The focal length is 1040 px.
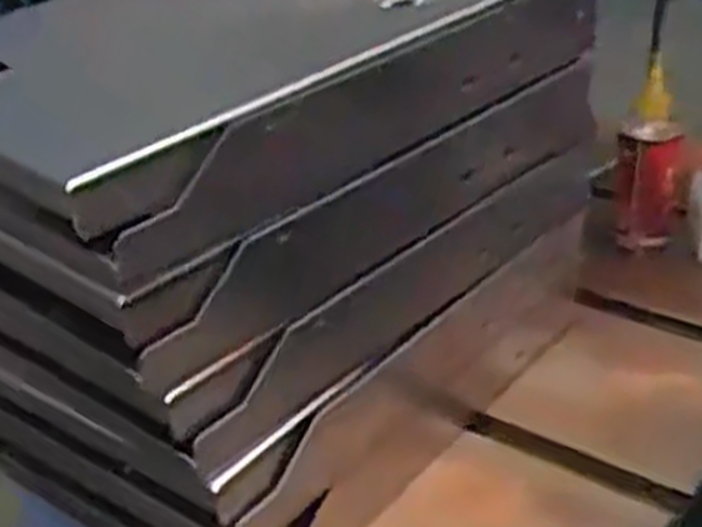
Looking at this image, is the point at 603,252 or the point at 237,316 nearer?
the point at 237,316

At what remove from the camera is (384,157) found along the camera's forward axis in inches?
18.01

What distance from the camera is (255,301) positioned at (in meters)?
0.42

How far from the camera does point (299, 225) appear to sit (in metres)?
0.43

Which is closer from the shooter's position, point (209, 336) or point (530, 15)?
point (209, 336)

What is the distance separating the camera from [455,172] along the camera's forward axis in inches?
19.38

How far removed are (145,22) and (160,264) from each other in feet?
0.81

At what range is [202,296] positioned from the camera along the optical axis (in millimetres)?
399

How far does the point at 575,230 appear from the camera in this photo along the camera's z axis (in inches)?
24.49

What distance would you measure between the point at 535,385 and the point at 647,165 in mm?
206

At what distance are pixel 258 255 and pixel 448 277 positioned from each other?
0.437 ft

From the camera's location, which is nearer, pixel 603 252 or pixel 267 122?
pixel 267 122

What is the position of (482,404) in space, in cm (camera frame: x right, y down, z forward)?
(7.4, 8.0, 59.3)

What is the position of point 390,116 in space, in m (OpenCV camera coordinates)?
(0.017, -0.064, 0.456)

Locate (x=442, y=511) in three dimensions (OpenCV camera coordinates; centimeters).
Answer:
(4.6, 12.5, 52.9)

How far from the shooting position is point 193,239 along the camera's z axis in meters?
0.39

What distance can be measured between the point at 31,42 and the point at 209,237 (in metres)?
0.22

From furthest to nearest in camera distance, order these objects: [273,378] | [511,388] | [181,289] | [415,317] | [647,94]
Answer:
[647,94], [511,388], [415,317], [273,378], [181,289]

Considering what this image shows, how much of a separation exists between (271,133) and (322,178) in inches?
1.44

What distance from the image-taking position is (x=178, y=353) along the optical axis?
1.305 feet

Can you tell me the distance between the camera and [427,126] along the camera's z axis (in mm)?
474

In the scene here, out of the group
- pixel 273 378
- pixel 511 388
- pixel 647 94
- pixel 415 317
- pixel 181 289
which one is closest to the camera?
pixel 181 289

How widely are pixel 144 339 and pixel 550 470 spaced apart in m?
0.26
